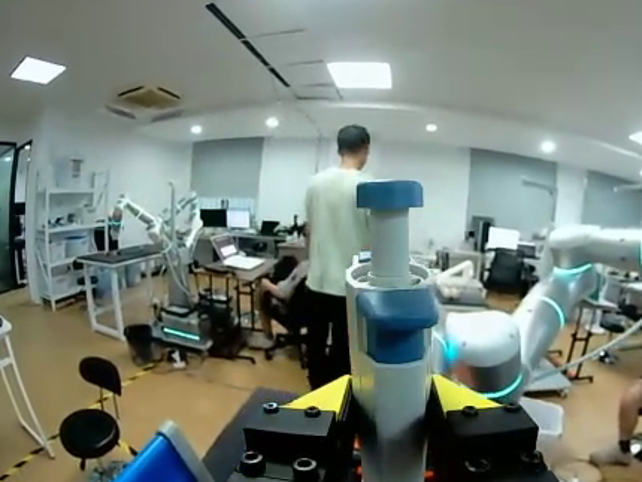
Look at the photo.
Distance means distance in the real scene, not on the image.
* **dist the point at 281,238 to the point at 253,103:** 2.0 metres
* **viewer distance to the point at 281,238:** 4.7 metres
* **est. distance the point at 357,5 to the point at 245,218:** 4.4 metres
